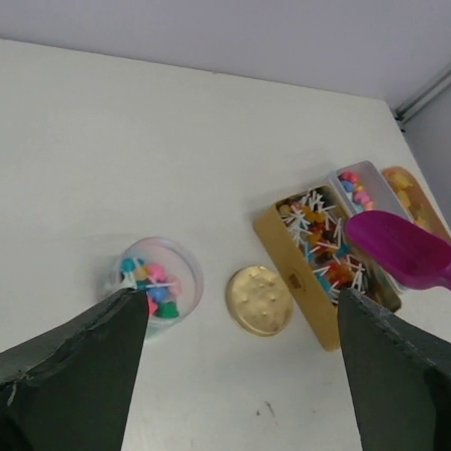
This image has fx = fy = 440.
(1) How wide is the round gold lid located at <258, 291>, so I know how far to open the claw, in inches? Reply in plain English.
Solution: The physical width of the round gold lid located at <258, 291> comes out to 3.3 in.
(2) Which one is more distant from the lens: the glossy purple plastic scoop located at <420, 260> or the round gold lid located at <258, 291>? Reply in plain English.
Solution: Between the glossy purple plastic scoop located at <420, 260> and the round gold lid located at <258, 291>, the more distant from the lens is the round gold lid.
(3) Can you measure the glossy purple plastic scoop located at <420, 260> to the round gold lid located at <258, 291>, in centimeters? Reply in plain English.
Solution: The actual distance between the glossy purple plastic scoop located at <420, 260> and the round gold lid located at <258, 291> is close to 17.8 cm.
